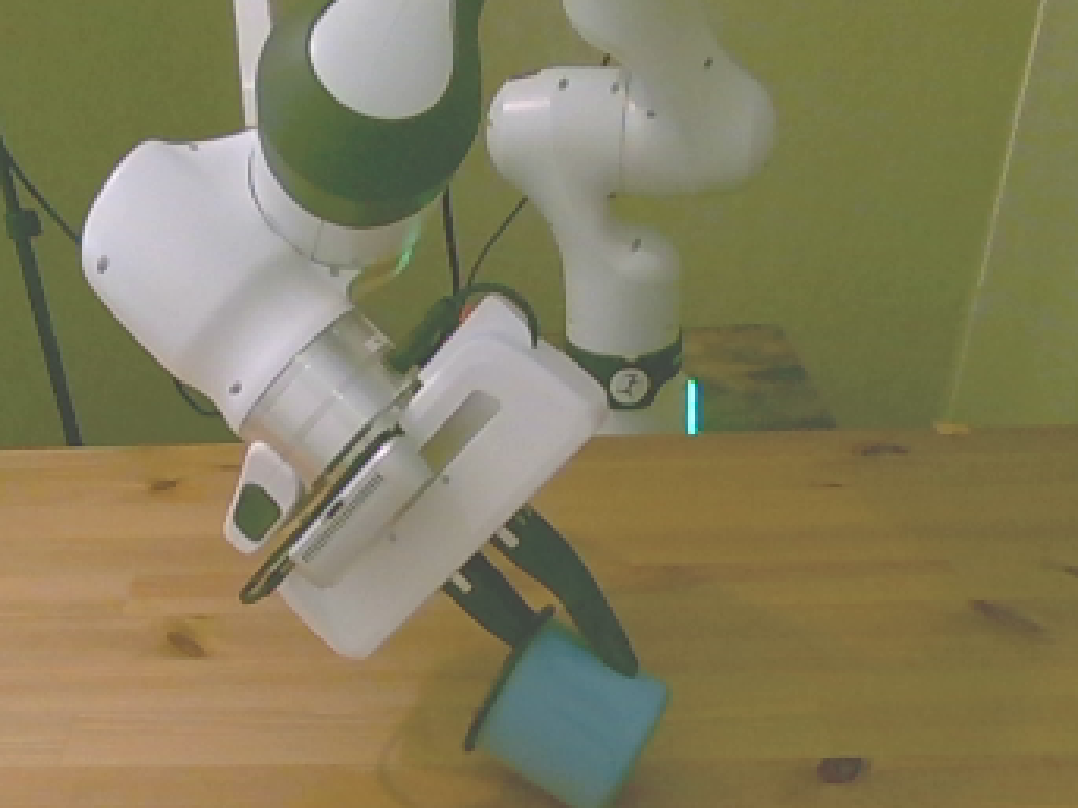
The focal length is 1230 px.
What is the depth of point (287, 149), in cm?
52.8
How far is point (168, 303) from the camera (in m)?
0.576
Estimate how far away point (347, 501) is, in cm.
61.1
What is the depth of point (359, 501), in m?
0.618
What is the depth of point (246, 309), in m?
0.576
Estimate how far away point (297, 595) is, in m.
0.645
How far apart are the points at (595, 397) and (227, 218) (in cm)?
19.4
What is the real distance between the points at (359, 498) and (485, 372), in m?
0.096
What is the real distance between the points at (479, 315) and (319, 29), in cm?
14.1
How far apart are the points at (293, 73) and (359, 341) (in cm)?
12.6
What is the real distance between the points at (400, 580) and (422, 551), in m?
0.021
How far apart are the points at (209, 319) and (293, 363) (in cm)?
4.5
